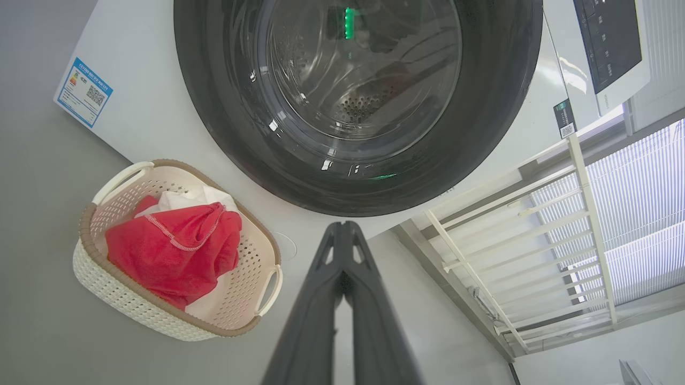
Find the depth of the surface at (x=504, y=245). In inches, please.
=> Close to 67.8 inches.
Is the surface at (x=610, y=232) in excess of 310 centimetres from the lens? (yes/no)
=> no
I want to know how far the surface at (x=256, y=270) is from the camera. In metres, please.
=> Somewhere near 0.565 metres.
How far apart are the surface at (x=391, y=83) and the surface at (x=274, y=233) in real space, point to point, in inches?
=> 15.5 inches
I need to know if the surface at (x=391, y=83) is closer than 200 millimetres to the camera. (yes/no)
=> no
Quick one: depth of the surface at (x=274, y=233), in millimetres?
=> About 595 millimetres.
